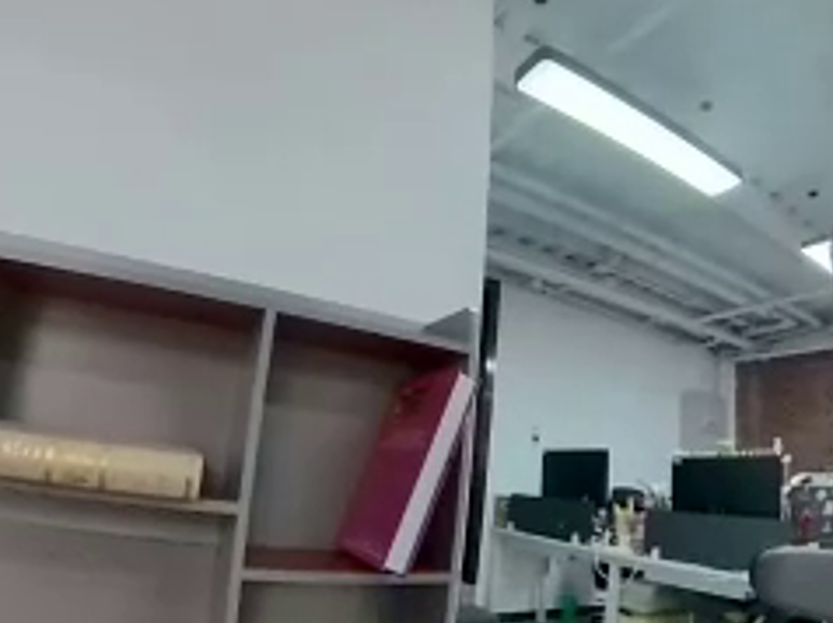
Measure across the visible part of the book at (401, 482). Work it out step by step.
Actual size ≈ 25.8 cm
Endpoints: (367, 569), (449, 364)
Size in the image = √((449 − 367)² + (569 − 364)²) = 221 px
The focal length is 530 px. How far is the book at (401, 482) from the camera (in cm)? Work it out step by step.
Depth = focal length × actual size ÷ size in the image = 530 × 25.8 ÷ 221 = 61.9 cm
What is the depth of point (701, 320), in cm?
469.2
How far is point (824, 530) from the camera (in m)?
1.943
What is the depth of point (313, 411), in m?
0.695
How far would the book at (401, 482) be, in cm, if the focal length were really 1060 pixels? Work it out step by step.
Depth = focal length × actual size ÷ size in the image = 1060 × 25.8 ÷ 221 = 123.7 cm
